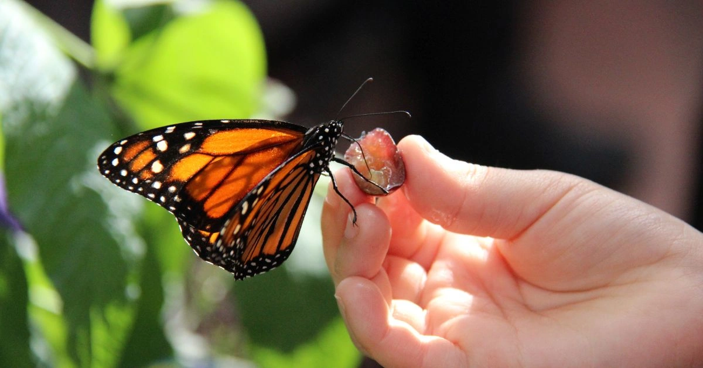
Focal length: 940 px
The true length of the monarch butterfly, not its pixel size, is 2.2 inches.
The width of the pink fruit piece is 0.6 inches.
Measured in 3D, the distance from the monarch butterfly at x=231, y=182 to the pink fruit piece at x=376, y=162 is 1.3 inches.
